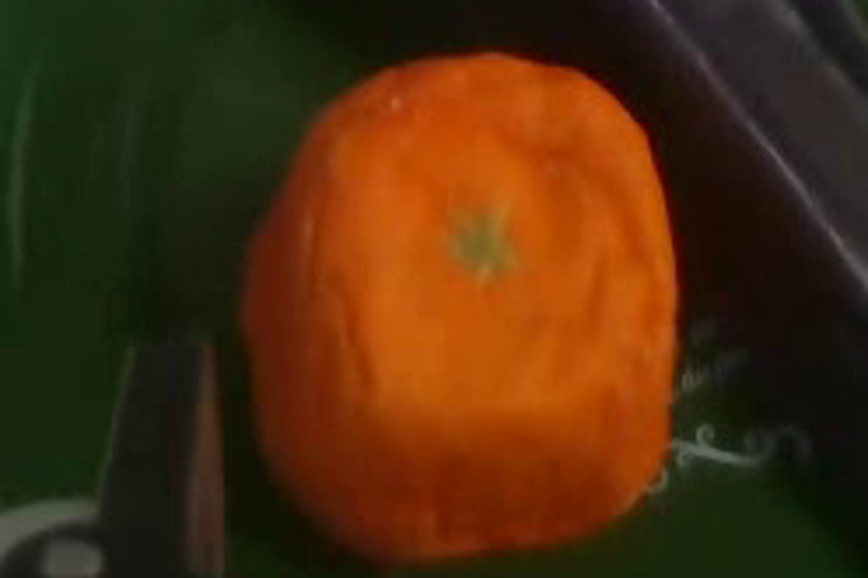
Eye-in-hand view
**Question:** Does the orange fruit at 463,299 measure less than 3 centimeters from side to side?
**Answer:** no

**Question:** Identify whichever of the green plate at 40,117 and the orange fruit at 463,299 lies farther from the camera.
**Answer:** green plate

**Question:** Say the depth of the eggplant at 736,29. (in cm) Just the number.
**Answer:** 28.8

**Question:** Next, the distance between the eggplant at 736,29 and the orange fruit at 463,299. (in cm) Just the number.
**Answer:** 6.0

